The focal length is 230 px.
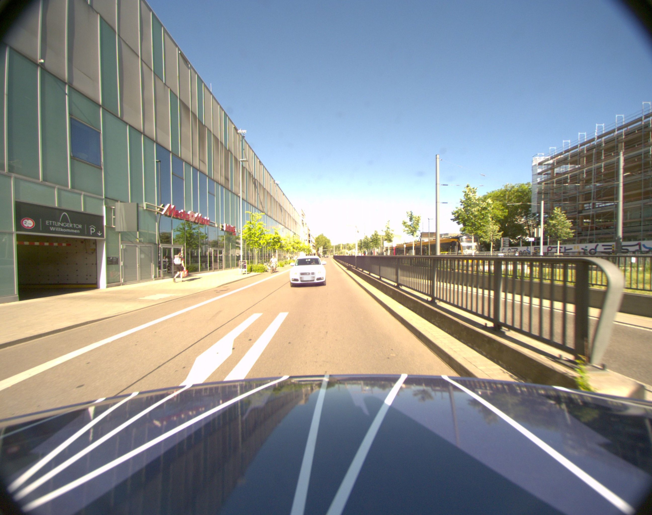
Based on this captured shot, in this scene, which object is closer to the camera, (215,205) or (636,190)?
(215,205)

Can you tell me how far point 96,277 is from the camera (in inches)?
455

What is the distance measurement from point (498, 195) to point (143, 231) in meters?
68.8

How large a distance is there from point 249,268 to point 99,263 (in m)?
12.7

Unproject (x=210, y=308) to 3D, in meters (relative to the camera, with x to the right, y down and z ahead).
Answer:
(-4.18, 1.73, 8.17)

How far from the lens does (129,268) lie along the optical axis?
516 inches

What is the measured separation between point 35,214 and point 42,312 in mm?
4202

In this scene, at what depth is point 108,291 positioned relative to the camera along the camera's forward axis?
37.4ft

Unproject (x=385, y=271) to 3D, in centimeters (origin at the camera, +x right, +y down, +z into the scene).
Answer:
(222, 45, 868)

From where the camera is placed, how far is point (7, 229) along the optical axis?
809cm

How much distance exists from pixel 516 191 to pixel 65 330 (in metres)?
75.9

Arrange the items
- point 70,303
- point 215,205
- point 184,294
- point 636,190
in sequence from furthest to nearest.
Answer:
point 636,190 > point 215,205 > point 184,294 > point 70,303

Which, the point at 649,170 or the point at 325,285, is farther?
the point at 649,170

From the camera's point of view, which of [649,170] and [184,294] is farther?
[649,170]

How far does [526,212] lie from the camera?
53.6 metres

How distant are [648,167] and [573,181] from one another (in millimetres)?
8509

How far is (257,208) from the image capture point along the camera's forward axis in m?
36.3

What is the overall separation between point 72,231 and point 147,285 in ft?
14.3

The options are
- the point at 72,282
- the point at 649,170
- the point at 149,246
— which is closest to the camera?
the point at 72,282

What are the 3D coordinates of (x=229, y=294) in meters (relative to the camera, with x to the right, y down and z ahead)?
(-4.83, 1.70, 11.29)

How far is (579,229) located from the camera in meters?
41.2

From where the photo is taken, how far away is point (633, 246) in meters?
28.2

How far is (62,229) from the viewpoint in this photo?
9.76 metres
